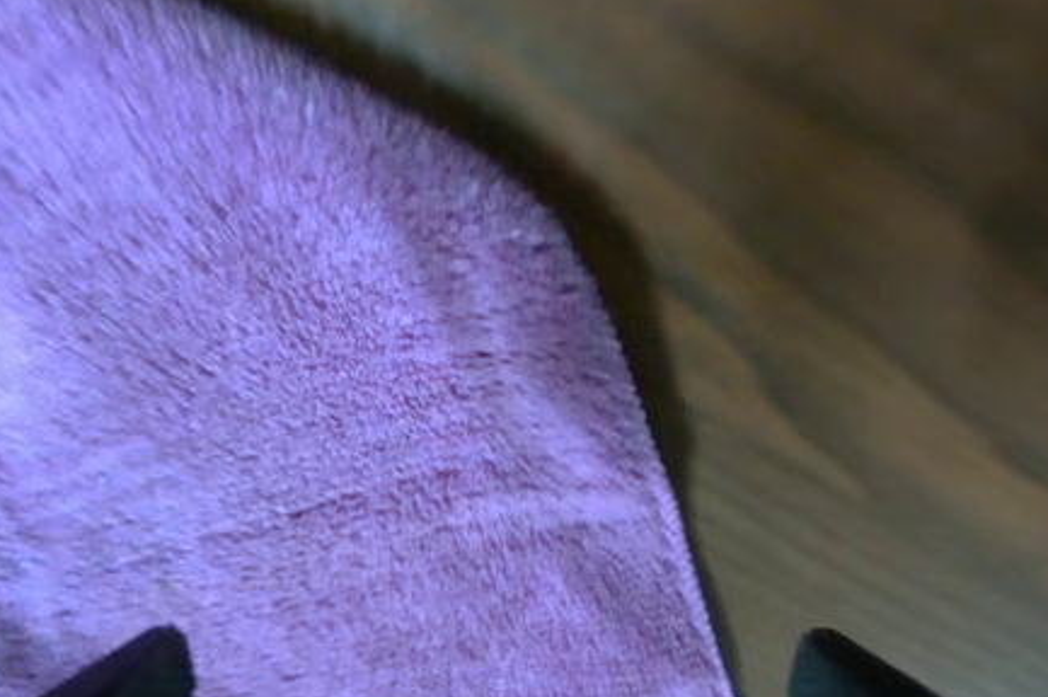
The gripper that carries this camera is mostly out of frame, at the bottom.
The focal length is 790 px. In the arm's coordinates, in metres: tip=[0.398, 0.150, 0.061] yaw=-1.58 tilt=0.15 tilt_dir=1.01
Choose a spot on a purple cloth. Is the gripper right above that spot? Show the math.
Purple cloth: at (168, 361)
Going straight down, the gripper lands at: (526, 456)
Gap right in the image ~ -0.075 m
Gap up in the image ~ 0.016 m
Image right, in the arm's axes = (cos(yaw), sin(yaw)) = (cos(-1.58), sin(-1.58)) = (-0.009, -1.000)
Image up, in the arm's axes = (-sin(yaw), cos(yaw)) = (1.000, -0.009)
Move = gap right * image right + gap up * image up = -0.075 * (-0.009, -1.000) + 0.016 * (1.000, -0.009) = (0.017, 0.075) m
New position = tip + move = (0.398, 0.150) + (0.017, 0.075) = (0.415, 0.225) m
Length of the move = sqrt(0.017**2 + 0.075**2) = 0.077 m
Lined up (within 0.02 m)? 0.077 >= 0.02, so no
